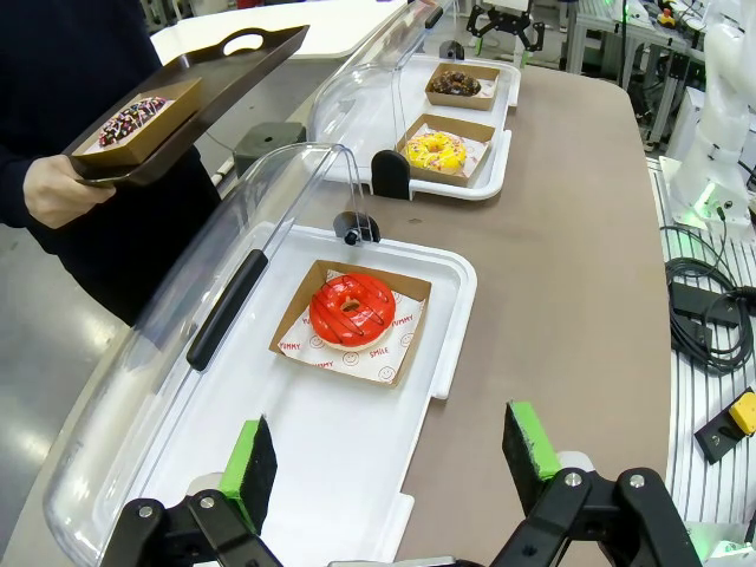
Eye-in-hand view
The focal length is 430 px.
1. What does the red-glazed donut @ (352,310) measure across (cm)?
9.0 cm.
2. I need to know which of the red-glazed donut @ (352,310) and the yellow sprinkled donut @ (440,152) is farther from the camera.
The yellow sprinkled donut.
